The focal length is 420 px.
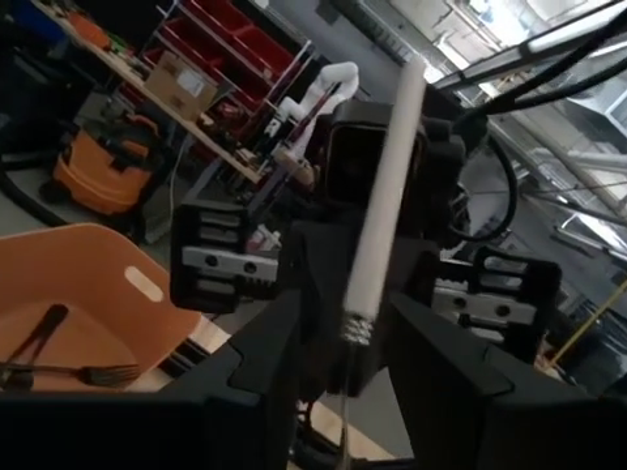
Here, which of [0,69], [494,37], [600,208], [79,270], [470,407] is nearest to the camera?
[470,407]

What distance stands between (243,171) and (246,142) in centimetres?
53.4

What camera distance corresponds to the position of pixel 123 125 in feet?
7.641

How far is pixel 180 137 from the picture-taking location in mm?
2744

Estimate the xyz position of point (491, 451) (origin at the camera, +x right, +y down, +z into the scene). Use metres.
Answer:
(0.024, 0.029, 0.056)

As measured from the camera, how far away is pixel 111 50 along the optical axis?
8.212ft

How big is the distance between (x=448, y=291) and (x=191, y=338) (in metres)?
0.525

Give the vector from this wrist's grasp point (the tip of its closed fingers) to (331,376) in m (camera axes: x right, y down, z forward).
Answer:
(-0.003, 0.024, 0.023)

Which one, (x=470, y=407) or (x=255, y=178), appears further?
(x=255, y=178)

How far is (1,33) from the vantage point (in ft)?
7.468

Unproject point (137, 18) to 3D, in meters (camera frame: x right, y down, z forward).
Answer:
(-1.495, -1.839, 3.570)

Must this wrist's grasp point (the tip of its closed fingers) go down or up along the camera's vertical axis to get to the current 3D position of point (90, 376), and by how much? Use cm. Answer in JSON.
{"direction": "down", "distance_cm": 14.1}

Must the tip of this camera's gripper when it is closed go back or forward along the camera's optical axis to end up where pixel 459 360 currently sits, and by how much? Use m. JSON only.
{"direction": "back", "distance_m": 0.042}

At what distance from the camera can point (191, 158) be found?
3235 mm

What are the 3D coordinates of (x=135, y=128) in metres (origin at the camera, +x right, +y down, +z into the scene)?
(-1.000, -0.597, 2.357)

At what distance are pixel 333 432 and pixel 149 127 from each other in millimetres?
2192

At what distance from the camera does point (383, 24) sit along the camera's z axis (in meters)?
4.721

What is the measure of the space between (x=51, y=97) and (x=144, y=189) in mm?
727

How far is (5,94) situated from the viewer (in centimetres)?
229.0

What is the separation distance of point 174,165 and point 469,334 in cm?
276.3

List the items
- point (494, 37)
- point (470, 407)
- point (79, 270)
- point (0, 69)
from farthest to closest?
point (494, 37), point (0, 69), point (79, 270), point (470, 407)

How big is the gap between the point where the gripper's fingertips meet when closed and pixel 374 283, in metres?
0.010

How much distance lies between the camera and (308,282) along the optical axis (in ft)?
0.577

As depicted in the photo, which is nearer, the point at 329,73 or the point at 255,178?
the point at 329,73

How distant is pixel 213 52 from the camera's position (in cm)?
357.3

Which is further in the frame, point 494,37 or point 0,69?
point 494,37

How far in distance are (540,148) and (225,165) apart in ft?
12.432
